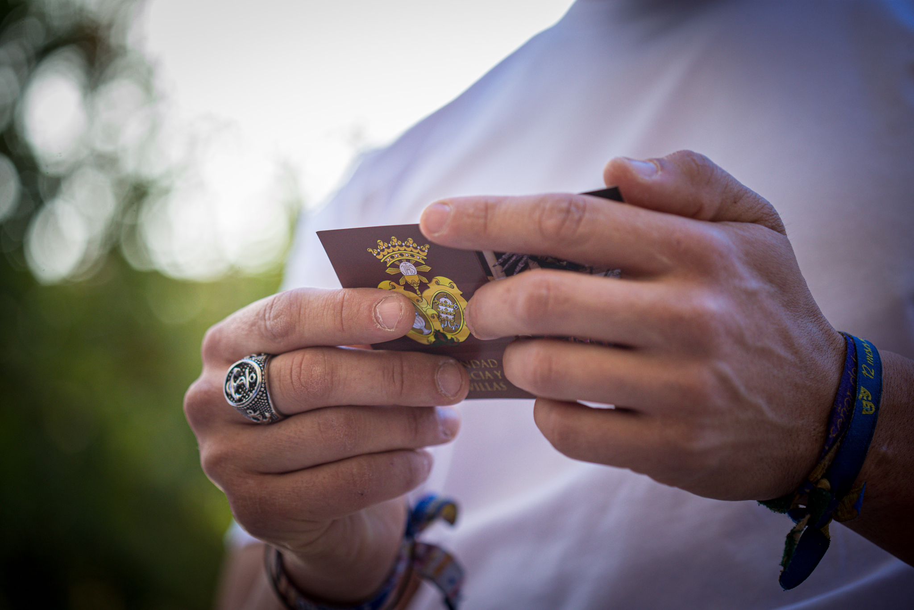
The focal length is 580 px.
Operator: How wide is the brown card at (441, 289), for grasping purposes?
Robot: 95 mm
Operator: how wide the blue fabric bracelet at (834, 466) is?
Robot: 14 mm
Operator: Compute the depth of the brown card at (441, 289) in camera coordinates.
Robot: 184 mm
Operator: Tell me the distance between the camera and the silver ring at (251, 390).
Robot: 203 mm
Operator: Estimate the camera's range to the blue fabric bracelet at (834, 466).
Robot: 166 mm
